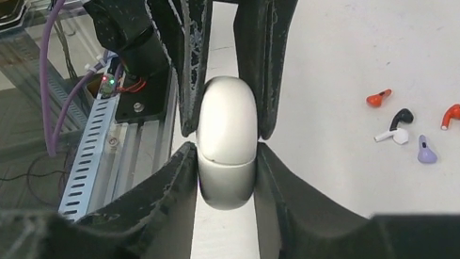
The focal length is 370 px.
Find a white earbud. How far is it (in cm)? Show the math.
Pixel: (226, 132)
Endpoints: (227, 76), (227, 209)
Size in pixels = 209 - 76 = 133 px
True size ≈ 4.7 cm
Depth = focal length × true size / size in pixels = 370 × 4.7 / 133 = 13.1 cm
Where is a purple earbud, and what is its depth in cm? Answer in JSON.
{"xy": [427, 155], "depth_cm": 35.0}
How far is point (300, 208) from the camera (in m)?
0.08
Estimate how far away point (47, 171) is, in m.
0.62
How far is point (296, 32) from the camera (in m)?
0.53
